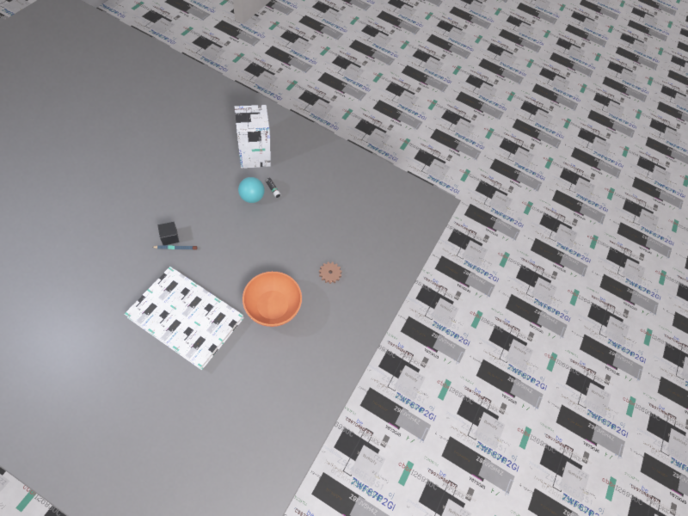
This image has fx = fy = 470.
[request] Find the depth of the gear seen at (328, 275).
[reply] Approximately 0.984 m
[request] How much is the distance from the bowl seen at (272, 298) to the block seen at (168, 233)?
[reply] Approximately 0.251 m
[request] Does the bowl seen at (272, 298) lie farther from the camera than the point at (291, 124)?
[reply] No
